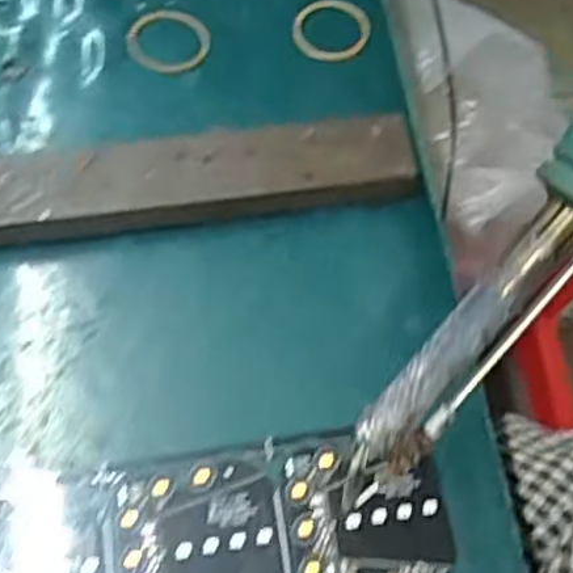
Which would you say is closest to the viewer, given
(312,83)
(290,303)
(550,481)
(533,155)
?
(290,303)

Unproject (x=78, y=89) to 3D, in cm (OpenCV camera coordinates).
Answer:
(-8.2, -7.8, 32.7)

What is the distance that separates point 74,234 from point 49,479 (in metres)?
0.085

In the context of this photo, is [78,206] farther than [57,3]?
No

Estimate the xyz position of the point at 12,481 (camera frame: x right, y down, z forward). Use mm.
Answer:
(-87, 63, 262)

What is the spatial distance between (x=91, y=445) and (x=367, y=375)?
0.096m

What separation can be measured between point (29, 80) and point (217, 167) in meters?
0.092

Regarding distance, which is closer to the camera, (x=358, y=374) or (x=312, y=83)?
(x=358, y=374)

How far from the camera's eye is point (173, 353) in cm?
28.0

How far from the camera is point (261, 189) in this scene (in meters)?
0.294

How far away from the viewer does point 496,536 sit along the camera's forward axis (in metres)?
0.257

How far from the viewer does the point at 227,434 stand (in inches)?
10.59

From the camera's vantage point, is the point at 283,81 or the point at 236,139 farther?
the point at 283,81

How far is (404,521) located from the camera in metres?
0.255

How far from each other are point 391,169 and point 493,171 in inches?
17.47

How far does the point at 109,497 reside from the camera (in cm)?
25.9

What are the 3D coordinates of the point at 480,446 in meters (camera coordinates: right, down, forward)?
(0.066, 0.054, 0.268)

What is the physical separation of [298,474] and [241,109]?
15.0 cm

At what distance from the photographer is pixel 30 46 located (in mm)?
338

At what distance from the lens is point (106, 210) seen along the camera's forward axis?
29.1 centimetres

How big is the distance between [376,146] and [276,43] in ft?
0.247

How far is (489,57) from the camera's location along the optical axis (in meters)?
0.709

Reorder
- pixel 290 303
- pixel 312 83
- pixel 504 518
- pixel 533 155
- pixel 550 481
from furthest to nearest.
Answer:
pixel 533 155
pixel 550 481
pixel 312 83
pixel 290 303
pixel 504 518
